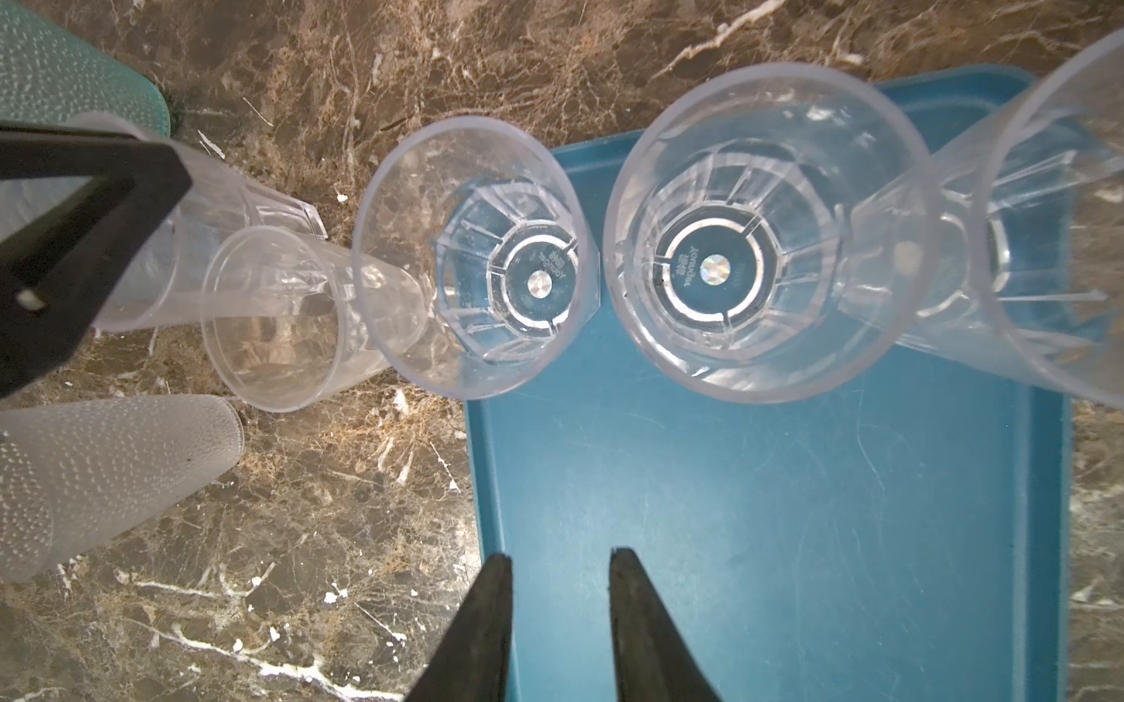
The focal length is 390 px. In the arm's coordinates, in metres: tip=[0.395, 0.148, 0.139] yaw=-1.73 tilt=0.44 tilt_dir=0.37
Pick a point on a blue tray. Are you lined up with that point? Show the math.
Blue tray: at (845, 530)
Where the gripper would land: (614, 430)
Gap right in the picture ≈ 0.114 m
Gap up in the picture ≈ -0.038 m
Picture right, in the arm's axes = (cos(yaw), sin(yaw)) = (cos(-1.73), sin(-1.73)) = (-0.159, -0.987)
Picture up, in the arm's axes = (-sin(yaw), cos(yaw)) = (0.987, -0.159)
Move = gap right * picture right + gap up * picture up = 0.114 * (-0.159, -0.987) + (-0.038) * (0.987, -0.159) = (-0.056, -0.106) m
Goal = tip + move = (0.395, 0.148) + (-0.056, -0.106) = (0.339, 0.042) m
Length of the move = sqrt((-0.056)^2 + (-0.106)^2) = 0.120 m
Lined up (within 0.02 m)? 0.120 >= 0.02, so no
